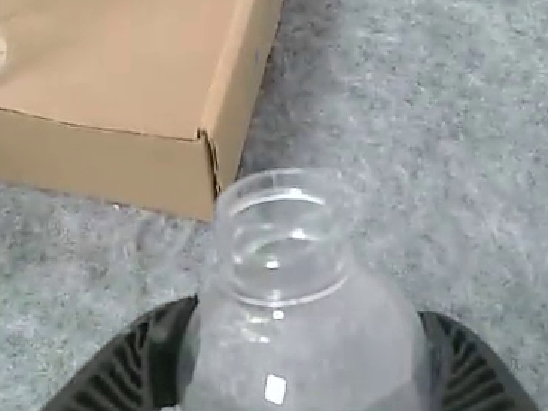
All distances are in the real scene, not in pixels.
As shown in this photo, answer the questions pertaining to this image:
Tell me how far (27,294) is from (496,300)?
15.9cm

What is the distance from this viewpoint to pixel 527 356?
220 mm

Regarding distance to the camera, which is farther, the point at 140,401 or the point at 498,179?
the point at 498,179

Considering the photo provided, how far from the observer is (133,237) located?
238 mm

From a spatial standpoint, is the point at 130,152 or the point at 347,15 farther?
the point at 347,15

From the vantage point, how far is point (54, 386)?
8.40 inches

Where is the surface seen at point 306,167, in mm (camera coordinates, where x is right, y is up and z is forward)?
(12, 14, 253)

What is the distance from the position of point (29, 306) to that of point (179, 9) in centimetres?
13.7

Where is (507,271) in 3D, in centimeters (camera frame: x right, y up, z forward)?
(8.3, -2.4, 23.4)

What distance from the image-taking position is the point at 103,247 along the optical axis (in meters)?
0.24

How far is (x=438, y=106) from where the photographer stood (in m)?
0.27

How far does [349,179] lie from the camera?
25.1 centimetres

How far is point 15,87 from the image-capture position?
26.7 centimetres

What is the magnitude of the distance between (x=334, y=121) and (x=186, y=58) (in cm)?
6.5

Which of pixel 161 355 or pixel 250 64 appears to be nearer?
pixel 161 355

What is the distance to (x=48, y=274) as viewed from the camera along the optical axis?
9.10 inches

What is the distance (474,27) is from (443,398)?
8.66 inches
